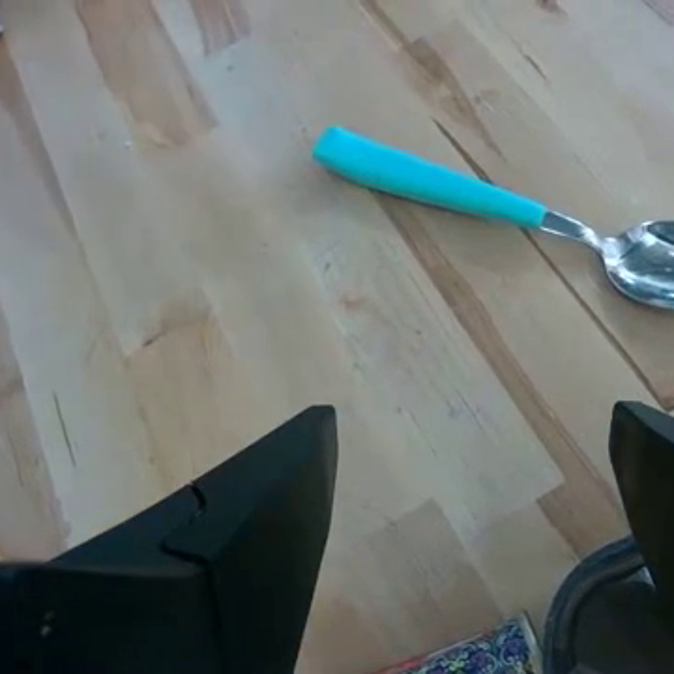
Gripper needs to face the teal-handled spoon at (536, 212). What's the shift across and up/down?
(A) 32 mm left; 14 mm up
(B) 32 mm right; 14 mm up
-> B
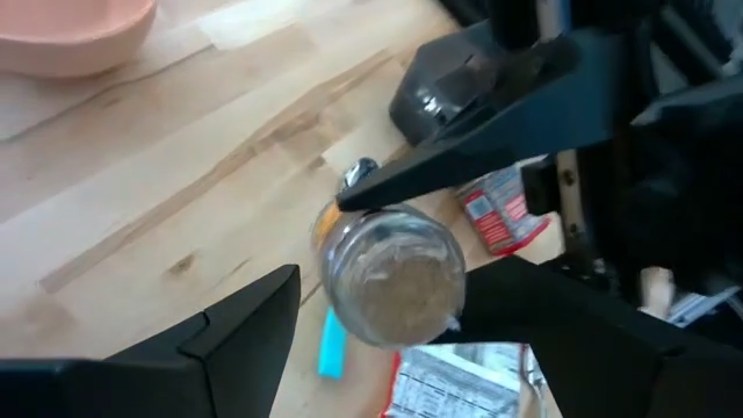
Gripper needs to face the jar. What's the shift across and up/down, in millimetres?
-> 6 mm left; 10 mm up.
